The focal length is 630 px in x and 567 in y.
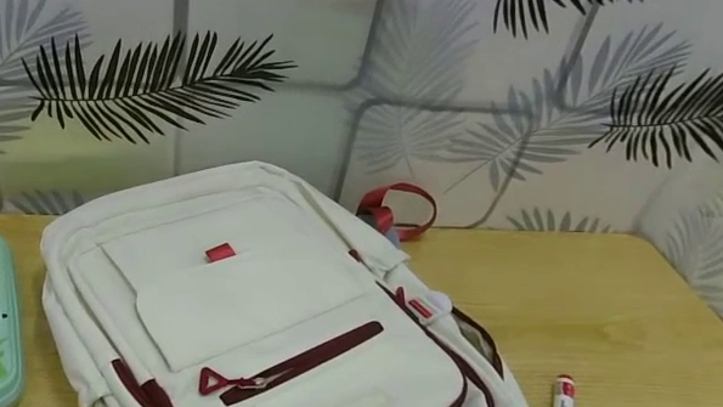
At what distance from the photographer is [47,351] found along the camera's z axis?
1.764ft

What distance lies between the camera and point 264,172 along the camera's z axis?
0.707 metres

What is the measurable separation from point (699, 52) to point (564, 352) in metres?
0.361

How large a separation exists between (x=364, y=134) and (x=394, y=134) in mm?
33

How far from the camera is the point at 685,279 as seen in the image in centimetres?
83.3

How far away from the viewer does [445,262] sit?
79.1 cm

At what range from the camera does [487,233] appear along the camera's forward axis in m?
0.841

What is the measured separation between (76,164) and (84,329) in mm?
257

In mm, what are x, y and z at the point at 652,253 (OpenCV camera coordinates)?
(350, 67, 865)

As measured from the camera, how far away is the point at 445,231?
82.7 cm

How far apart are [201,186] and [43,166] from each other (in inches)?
7.14

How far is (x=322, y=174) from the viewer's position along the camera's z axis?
29.17 inches

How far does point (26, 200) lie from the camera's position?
67.5 centimetres

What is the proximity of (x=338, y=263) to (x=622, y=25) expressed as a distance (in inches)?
14.73

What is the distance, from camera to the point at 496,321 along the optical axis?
716 millimetres

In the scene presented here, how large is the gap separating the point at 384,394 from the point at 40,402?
0.938 ft

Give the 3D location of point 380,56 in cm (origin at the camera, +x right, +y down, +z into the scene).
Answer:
(1.8, -16.5, 64.5)

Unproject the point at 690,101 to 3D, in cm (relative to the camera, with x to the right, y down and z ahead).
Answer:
(34.3, -12.2, 75.2)
